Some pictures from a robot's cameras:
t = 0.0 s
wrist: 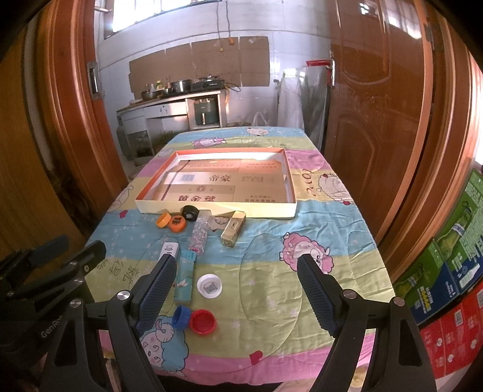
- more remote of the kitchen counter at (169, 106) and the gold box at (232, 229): The kitchen counter.
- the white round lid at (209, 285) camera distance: 8.8 inches.
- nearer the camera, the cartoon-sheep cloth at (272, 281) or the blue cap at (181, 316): The blue cap.
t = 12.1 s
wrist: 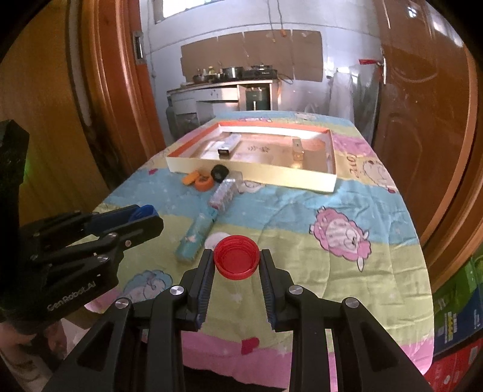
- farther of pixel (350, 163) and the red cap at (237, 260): Pixel (350, 163).
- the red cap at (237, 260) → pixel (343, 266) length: 4.7 inches.
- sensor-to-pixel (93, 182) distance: 11.5 inches.
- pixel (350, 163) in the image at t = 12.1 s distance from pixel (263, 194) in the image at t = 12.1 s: 8.2 inches.
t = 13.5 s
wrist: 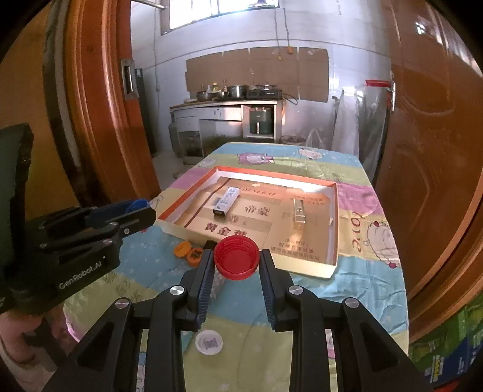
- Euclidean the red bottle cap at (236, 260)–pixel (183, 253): 7.3 inches.
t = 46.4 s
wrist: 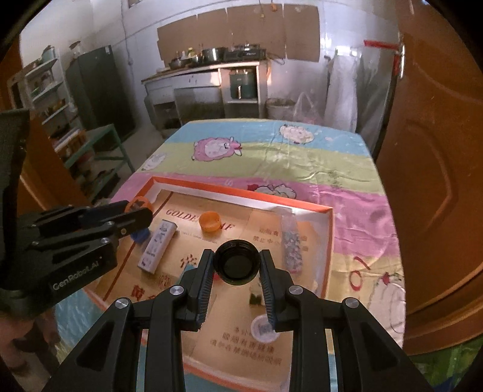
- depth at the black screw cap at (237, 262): 4.6 inches.
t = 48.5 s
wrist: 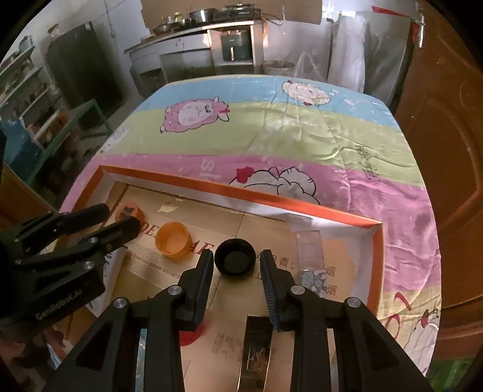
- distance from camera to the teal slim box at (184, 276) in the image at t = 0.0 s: 8.9 inches.
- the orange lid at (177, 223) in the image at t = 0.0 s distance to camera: 11.9 inches.
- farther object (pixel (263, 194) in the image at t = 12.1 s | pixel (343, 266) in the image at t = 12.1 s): Pixel (263, 194) in the image at t = 12.1 s.
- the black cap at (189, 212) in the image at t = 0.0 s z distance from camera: 12.1 inches.
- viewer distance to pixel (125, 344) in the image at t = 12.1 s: 1.6 inches.
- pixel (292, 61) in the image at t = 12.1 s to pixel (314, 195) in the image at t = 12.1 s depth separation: 51.7 inches.
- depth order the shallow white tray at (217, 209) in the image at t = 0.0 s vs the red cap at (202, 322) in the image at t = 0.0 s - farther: The shallow white tray.
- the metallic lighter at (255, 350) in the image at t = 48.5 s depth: 3.5 inches.
